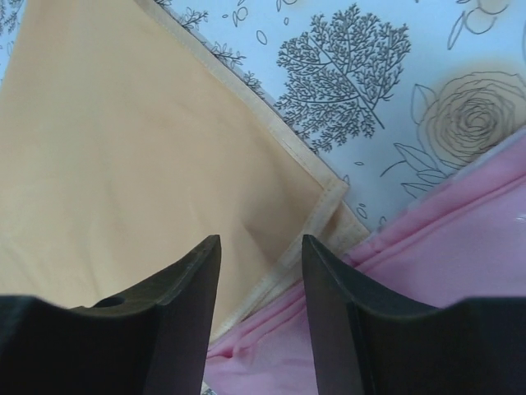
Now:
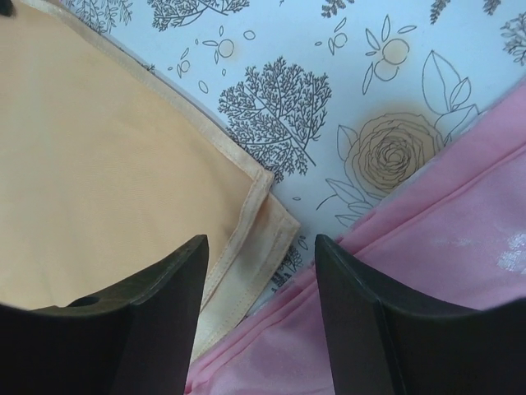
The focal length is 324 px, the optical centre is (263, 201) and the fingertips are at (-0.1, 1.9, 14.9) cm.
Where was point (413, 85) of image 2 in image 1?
[512, 39]
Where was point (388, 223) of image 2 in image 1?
[464, 196]
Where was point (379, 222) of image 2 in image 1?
[453, 195]
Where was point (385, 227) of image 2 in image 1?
[461, 200]
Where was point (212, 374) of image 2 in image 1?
[256, 340]
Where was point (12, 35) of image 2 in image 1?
out of view
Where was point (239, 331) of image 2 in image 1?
[286, 299]
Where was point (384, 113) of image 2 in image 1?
[471, 71]
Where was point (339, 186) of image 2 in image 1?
[409, 152]
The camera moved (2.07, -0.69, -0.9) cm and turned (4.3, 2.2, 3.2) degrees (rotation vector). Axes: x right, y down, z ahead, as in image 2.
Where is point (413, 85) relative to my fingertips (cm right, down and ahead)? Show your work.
Same point in image 1: (512, 39)
Lens distortion: small
Corrected for the turn = (512, 39) rotated by (-4.3, -2.2, -3.2) degrees = (477, 60)
Disparity in x = 477 - 413 = 64 px
Pixels from centre = 477 - 263 = 214 px
Depth = (focal length * move right - pixels from centre * move ahead) / disparity = (324 * 2.07 - 214 * (-0.9)) / 64 = (670.68 - (-192.6)) / 64 = 863.28 / 64 = 13.5 cm
Right of the camera = (x - centre x) * depth / focal length = (413 - 263) * 13.5 / 324 = 6.2 cm
Down from the camera = (y - centre y) * depth / focal length = (85 - 201) * 13.5 / 324 = -4.8 cm
From the fingertips = (right, down, depth) - fingertips = (6.2, -4.8, 13.5) - (-0.1, 1.9, 14.9) = (6.3, -6.7, -1.4) cm
Between the fingers? no
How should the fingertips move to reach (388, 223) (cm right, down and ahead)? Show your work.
Same point in image 1: (464, 196)
Lens distortion: small
Corrected for the turn = (464, 196) rotated by (-4.3, -2.2, -3.2) degrees = (447, 210)
Disparity in x = 447 - 388 = 59 px
Pixels from centre = 447 - 263 = 184 px
Depth = (focal length * move right - pixels from centre * move ahead) / disparity = (324 * 2.07 - 184 * (-0.9)) / 59 = (670.68 - (-165.6)) / 59 = 836.28 / 59 = 14.2 cm
Right of the camera = (x - centre x) * depth / focal length = (388 - 263) * 14.2 / 324 = 5.5 cm
Down from the camera = (y - centre y) * depth / focal length = (223 - 201) * 14.2 / 324 = 1.0 cm
From the fingertips = (right, down, depth) - fingertips = (5.5, 1.0, 14.2) - (-0.1, 1.9, 14.9) = (5.6, -0.9, -0.7) cm
Between the fingers? no
